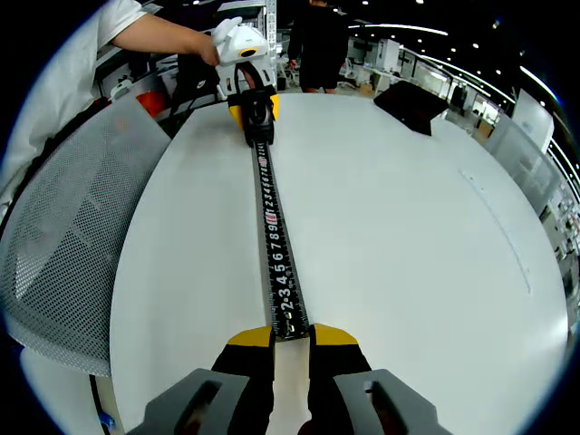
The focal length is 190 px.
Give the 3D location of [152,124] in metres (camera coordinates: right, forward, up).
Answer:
(-0.296, 0.277, 0.221)

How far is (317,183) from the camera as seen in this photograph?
0.221 metres

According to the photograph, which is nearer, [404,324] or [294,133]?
[404,324]

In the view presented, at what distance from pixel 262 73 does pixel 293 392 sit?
0.416 m

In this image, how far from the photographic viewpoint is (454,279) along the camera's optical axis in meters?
0.145

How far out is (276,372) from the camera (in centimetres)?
10.7

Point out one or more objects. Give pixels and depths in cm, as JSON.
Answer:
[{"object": "table", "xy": [381, 217], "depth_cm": 18.8}, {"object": "numbered blade", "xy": [274, 246], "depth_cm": 15.9}]

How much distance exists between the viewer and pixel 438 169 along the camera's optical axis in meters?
0.258

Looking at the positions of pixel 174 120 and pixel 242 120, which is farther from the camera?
pixel 174 120

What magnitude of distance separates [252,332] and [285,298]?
0.138ft

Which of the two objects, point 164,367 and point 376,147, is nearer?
point 164,367

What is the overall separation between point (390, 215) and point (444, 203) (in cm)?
11.0

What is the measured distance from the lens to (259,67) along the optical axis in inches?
9.46

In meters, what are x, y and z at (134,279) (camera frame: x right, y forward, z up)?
(-0.158, 0.138, -0.050)

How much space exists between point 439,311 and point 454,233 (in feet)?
0.356

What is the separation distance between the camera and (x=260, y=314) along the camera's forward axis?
132mm

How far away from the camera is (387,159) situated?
26.2cm

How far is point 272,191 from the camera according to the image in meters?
0.201
